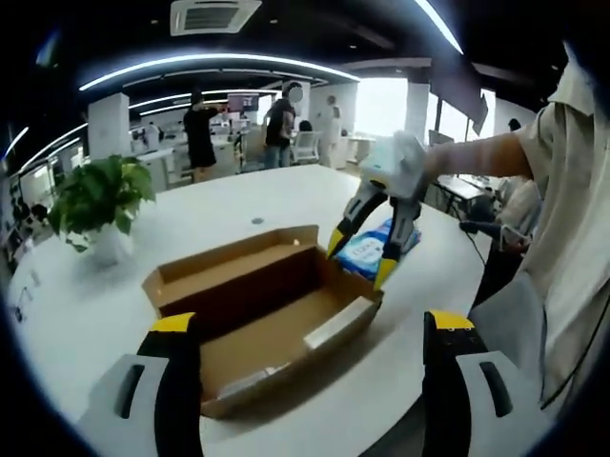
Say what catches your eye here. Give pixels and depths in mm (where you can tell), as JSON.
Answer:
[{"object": "soft blue-and-white pack", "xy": [367, 249], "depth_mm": 443}, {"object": "white round table", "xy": [86, 314]}, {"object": "open brown shoe box", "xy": [276, 328], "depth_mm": 295}, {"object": "potted plant", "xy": [100, 195]}]

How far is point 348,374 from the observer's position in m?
0.23

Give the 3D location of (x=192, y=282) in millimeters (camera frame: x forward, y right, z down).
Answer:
(301, -213, 98)

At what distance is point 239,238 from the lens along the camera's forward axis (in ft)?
1.72

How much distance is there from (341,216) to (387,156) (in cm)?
46.3

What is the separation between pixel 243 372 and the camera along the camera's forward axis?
21.8cm

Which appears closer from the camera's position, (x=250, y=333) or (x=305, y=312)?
(x=250, y=333)

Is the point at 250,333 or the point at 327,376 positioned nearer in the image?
the point at 327,376

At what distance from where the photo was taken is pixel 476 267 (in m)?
0.44

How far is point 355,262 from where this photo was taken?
0.40m

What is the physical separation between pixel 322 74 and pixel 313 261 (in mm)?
6266

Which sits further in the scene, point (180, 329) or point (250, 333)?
point (250, 333)

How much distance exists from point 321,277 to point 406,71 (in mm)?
5181

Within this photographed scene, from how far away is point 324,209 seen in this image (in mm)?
709

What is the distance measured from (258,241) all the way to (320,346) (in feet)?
1.01

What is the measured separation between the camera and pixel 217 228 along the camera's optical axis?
557mm

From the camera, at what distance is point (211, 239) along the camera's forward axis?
1.671 feet

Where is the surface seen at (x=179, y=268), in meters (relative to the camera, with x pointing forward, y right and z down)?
(0.345, -0.274, 0.085)
